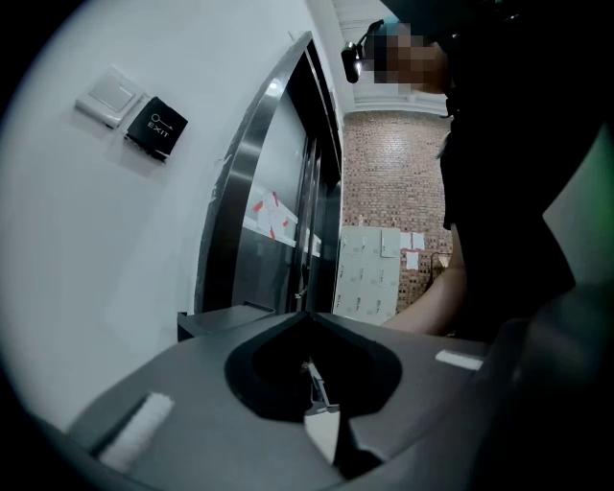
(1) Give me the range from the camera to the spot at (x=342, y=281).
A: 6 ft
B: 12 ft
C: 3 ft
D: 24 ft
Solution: A: 6 ft
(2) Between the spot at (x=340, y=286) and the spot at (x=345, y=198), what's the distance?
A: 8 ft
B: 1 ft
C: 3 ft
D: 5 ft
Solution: D: 5 ft
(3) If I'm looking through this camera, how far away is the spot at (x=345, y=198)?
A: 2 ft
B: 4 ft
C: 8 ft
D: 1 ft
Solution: C: 8 ft
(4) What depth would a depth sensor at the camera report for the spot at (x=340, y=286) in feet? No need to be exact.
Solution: 6 ft
